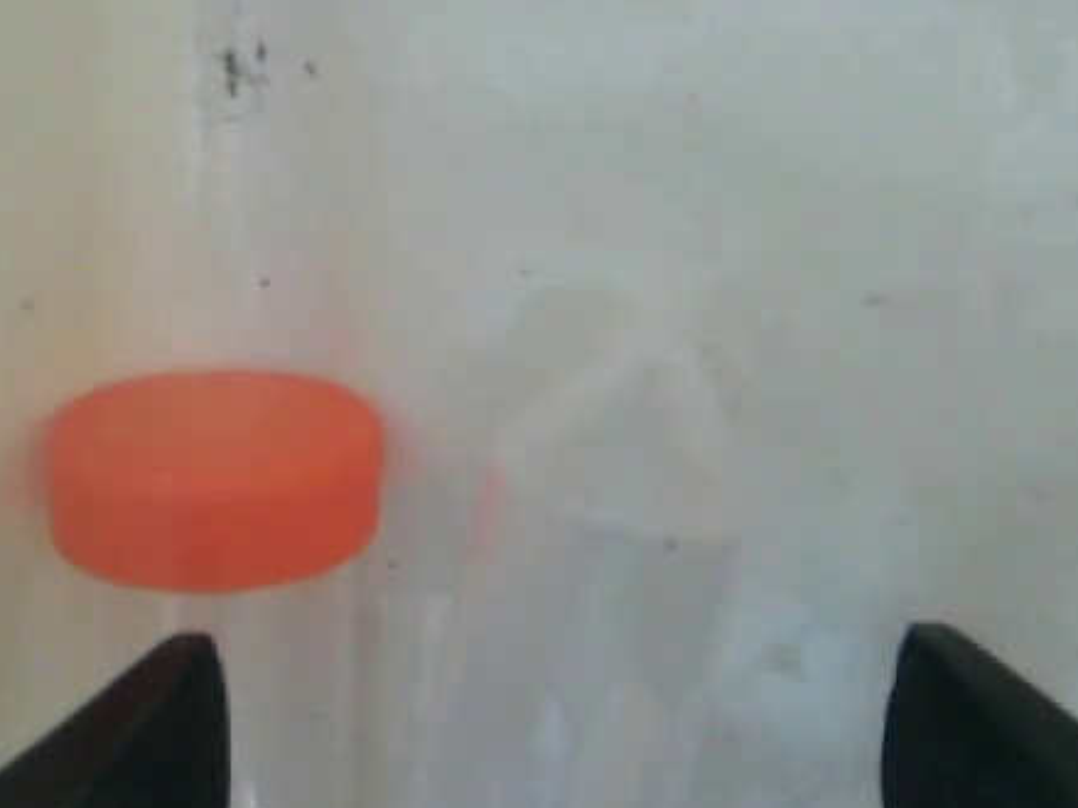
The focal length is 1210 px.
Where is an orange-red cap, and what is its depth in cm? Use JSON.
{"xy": [212, 475], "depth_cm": 12.0}
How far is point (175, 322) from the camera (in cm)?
14.1
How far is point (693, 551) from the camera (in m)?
0.134
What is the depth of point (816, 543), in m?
0.131
